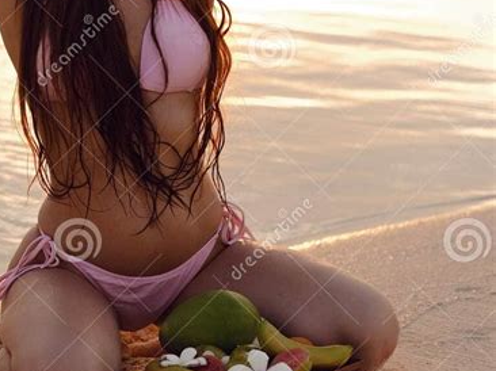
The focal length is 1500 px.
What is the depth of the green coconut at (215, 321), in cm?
356.6
